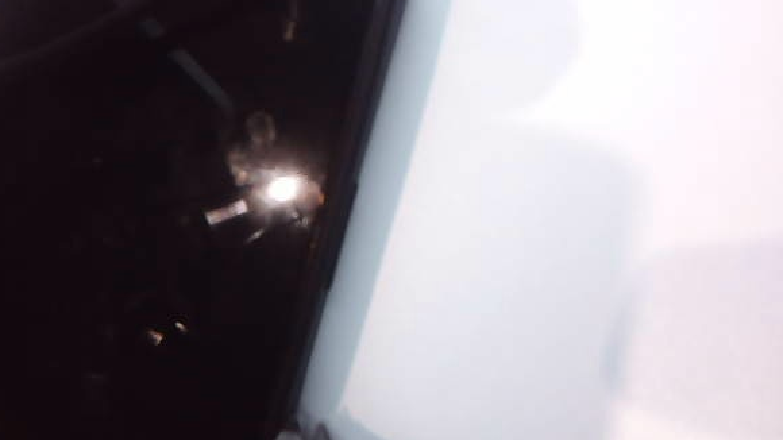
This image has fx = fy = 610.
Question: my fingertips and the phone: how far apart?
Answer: The gap is 1.9 in.

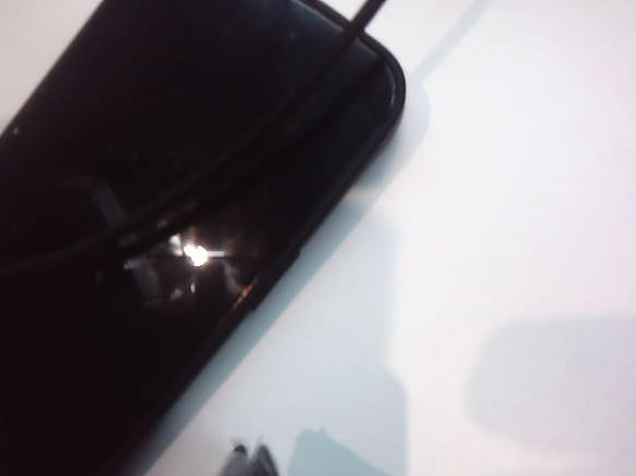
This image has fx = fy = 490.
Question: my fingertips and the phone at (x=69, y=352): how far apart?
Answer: The gap is 2.3 in.

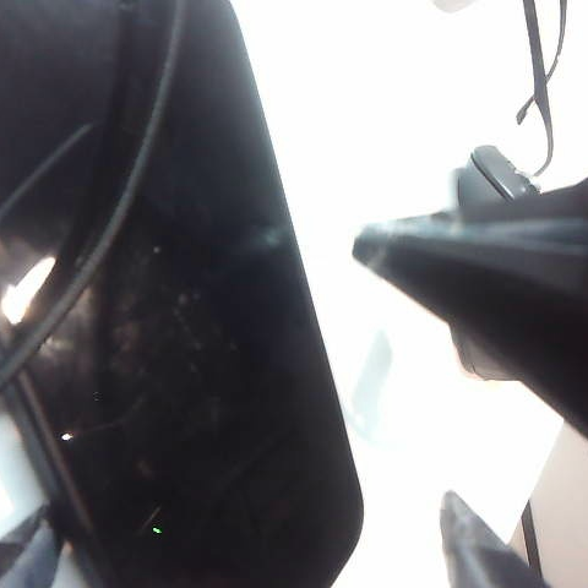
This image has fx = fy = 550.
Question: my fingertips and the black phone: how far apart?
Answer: The gap is 1.4 in.

